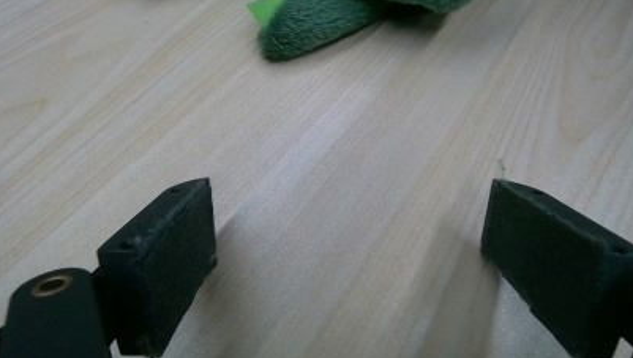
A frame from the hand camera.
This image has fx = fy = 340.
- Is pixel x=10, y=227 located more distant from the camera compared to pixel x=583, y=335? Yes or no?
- Yes.
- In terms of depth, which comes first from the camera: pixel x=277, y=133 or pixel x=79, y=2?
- Pixel x=277, y=133.
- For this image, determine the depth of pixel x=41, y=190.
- Roughly 11.2 cm from the viewpoint.
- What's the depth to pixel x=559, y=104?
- 12.9 cm or so.
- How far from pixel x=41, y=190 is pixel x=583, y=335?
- Just about 15.0 cm.
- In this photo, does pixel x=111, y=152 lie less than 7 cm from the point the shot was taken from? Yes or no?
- No.
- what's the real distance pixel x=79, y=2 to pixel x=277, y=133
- About 12.1 cm.
